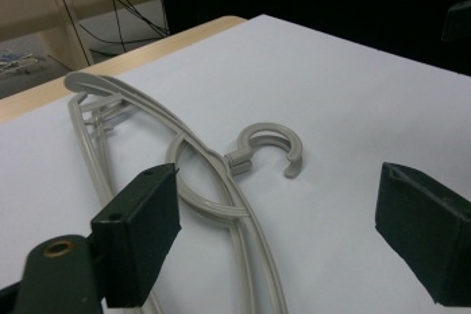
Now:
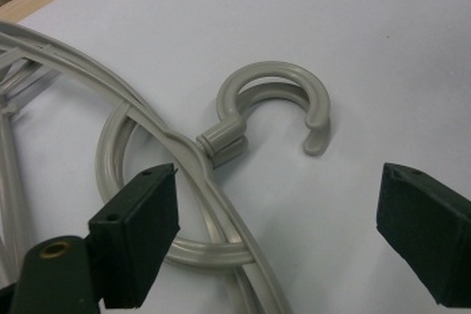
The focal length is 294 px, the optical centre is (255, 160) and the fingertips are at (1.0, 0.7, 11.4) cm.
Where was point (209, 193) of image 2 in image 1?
[229, 183]
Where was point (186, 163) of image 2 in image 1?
[217, 167]
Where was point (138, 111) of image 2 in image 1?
[191, 137]
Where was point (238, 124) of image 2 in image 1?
[249, 151]
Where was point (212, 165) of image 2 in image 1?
[231, 172]
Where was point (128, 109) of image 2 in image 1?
[185, 135]
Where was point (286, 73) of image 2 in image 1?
[279, 130]
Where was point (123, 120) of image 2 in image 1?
[181, 141]
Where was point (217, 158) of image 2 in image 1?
[234, 170]
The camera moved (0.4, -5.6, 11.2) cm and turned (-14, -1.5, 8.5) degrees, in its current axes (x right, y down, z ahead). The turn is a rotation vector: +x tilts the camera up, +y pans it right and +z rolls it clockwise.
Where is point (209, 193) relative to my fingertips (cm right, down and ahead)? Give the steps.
Same point in image 1: (229, 183)
Lens distortion: small
Corrected for the turn = (229, 183) rotated by (14, 1.5, -8.5) degrees = (235, 114)
Disparity in y = 114 - 193 = -79 px
Pixels from centre = 114 - 160 = -46 px
Depth = (focal length · move down - pixels from centre · move ahead) / disparity = (294 · (-5.6) - (-46) · 11.2) / (-79) = (-1646.4 - (-515.2)) / (-79) = -1131.2 / (-79) = 14.3 cm
Right of the camera = (x - centre x) · depth / focal length = (209 - 255) · 14.3 / 294 = -2.2 cm
Down from the camera = (y - centre y) · depth / focal length = (193 - 160) · 14.3 / 294 = 1.6 cm
From the fingertips = (right, down, depth) - fingertips = (-2.2, 1.6, 14.3) - (1.0, 0.7, 11.4) = (-3.2, 0.9, 2.9) cm
If I closed now, would that point be between the fingertips? no
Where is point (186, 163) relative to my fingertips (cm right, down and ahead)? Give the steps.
Same point in image 1: (217, 167)
Lens distortion: small
Corrected for the turn = (217, 167) rotated by (14, 1.5, -8.5) degrees = (220, 100)
Disparity in y = 100 - 163 = -63 px
Pixels from centre = 100 - 160 = -60 px
Depth = (focal length · move down - pixels from centre · move ahead) / disparity = (294 · (-5.6) - (-60) · 11.2) / (-63) = (-1646.4 - (-672)) / (-63) = -974.4 / (-63) = 15.5 cm
Right of the camera = (x - centre x) · depth / focal length = (186 - 255) · 15.5 / 294 = -3.6 cm
Down from the camera = (y - centre y) · depth / focal length = (163 - 160) · 15.5 / 294 = 0.2 cm
From the fingertips = (right, down, depth) - fingertips = (-3.6, 0.2, 15.5) - (1.0, 0.7, 11.4) = (-4.6, -0.5, 4.1) cm
If I closed now, would that point be between the fingertips? no
